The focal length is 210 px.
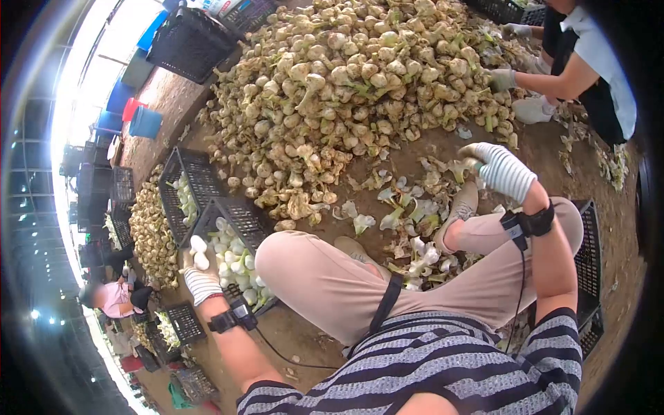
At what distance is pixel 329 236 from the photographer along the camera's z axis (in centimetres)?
77.1

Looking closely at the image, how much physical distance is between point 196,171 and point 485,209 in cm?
125.8

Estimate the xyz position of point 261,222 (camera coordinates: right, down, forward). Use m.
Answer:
(-0.287, 0.059, 0.867)

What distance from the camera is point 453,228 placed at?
535 mm

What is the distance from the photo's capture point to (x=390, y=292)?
0.413m

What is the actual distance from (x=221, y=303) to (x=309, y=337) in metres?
0.584

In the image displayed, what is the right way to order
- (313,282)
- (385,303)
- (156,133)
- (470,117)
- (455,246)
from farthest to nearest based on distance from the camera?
(156,133), (470,117), (455,246), (385,303), (313,282)

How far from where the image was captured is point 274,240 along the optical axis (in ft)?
1.308

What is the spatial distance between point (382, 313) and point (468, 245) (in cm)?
30.4

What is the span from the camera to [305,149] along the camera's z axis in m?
0.646

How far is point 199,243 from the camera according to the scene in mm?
427

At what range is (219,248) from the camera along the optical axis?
78.2cm

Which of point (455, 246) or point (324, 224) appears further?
point (324, 224)

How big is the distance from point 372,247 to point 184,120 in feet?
4.472

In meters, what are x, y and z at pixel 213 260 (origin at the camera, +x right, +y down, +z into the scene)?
(-0.275, 0.123, 0.440)

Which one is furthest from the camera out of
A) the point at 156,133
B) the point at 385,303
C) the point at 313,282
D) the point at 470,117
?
the point at 156,133

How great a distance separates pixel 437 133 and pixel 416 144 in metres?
0.088

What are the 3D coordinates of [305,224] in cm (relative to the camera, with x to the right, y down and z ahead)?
(-9.2, 6.2, 80.8)

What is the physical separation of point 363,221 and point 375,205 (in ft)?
0.235

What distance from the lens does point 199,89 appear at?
97.3 cm

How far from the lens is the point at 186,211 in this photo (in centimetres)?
92.6

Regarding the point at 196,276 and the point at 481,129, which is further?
the point at 481,129

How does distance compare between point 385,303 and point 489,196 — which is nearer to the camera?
point 385,303
